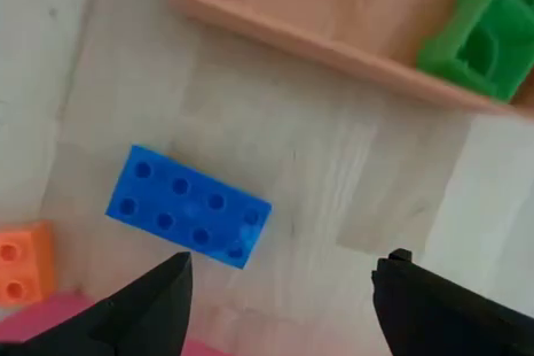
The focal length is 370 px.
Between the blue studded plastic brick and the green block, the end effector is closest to the blue studded plastic brick.
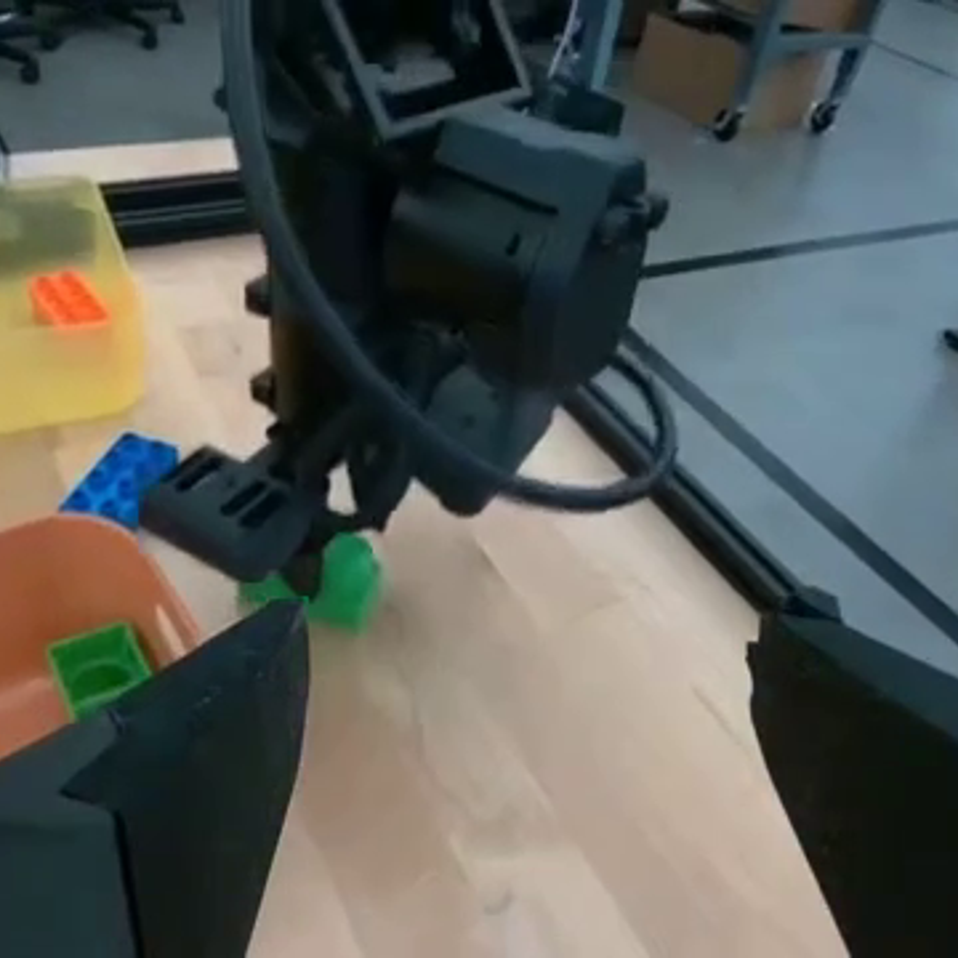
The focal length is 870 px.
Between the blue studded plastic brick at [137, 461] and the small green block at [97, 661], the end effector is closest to the small green block.
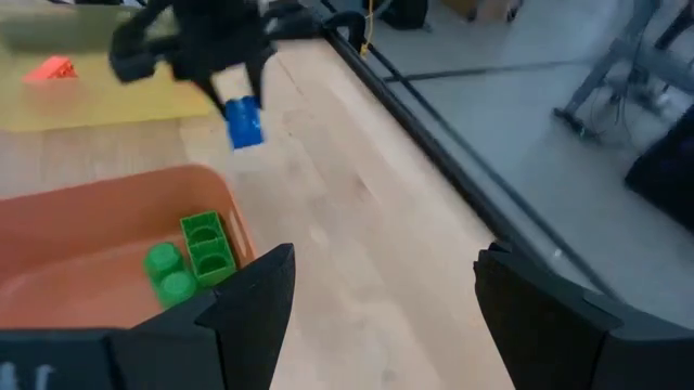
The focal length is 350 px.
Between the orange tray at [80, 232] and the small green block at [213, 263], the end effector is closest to the small green block.
